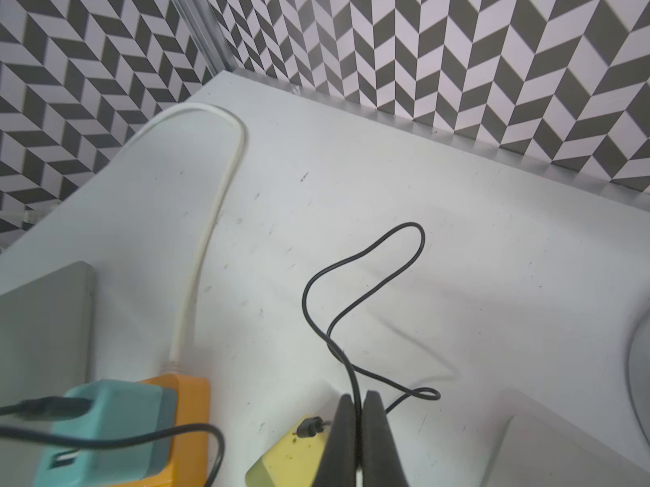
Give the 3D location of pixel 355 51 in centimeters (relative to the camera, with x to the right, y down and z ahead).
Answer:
(3.7, -21.6, 33.4)

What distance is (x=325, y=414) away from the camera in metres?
0.189

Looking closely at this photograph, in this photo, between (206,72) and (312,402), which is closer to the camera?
(312,402)

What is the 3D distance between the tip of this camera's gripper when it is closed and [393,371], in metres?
0.114

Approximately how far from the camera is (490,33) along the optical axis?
24.0 cm

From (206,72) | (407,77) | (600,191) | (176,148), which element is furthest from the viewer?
(206,72)

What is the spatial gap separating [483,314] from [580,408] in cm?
7.3

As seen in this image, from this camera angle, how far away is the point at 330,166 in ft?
1.028

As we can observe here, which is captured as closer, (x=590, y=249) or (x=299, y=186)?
(x=590, y=249)

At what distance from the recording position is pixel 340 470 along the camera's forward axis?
0.203 ft

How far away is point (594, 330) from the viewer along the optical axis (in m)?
0.187

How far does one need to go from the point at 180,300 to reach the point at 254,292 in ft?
0.237

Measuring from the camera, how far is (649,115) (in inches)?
8.32

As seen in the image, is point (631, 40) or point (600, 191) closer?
point (631, 40)

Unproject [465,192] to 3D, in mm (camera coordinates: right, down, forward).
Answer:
(139, -47, 266)

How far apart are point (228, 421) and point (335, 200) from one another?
0.663 feet

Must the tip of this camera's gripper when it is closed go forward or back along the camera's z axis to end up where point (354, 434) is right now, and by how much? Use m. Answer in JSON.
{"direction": "back", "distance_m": 0.021}

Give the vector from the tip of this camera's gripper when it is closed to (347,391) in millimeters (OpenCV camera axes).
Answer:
(14, 47, 101)

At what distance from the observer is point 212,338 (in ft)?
0.766

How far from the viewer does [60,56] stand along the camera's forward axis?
378mm

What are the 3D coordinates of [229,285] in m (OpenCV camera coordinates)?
(-0.088, 0.037, 0.256)

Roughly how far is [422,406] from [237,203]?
0.827 ft

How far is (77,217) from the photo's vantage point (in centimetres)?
34.2

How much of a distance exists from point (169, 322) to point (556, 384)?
12.06 inches

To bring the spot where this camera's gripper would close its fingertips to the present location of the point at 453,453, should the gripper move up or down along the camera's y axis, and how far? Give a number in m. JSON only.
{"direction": "down", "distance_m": 0.069}

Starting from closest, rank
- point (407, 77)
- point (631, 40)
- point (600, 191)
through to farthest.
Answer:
1. point (631, 40)
2. point (600, 191)
3. point (407, 77)

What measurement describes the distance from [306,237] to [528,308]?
0.624 feet
